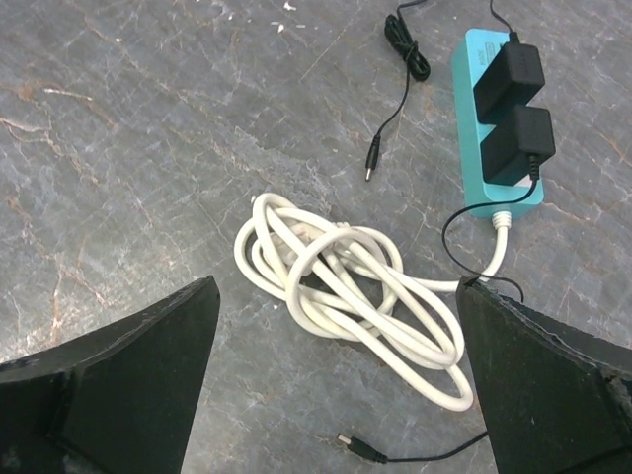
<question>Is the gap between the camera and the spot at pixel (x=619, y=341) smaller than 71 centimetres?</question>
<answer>Yes</answer>
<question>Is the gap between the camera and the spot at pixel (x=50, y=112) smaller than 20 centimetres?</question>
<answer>No</answer>
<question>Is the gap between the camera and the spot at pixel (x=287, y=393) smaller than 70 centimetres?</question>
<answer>Yes</answer>
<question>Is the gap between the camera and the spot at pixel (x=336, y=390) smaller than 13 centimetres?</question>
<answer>No</answer>
